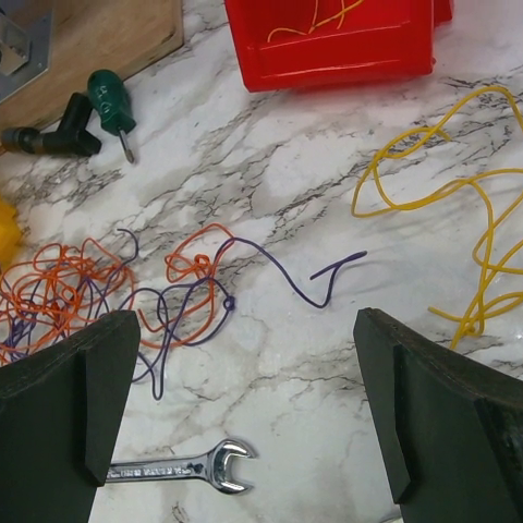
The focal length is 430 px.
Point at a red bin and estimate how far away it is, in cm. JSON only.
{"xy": [382, 40], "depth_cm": 23.0}
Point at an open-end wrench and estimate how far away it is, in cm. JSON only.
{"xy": [210, 467], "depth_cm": 24.7}
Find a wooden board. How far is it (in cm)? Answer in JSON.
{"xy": [119, 35], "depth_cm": 41.2}
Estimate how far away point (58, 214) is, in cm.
39.8
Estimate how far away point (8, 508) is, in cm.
7.4
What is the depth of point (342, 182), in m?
0.264
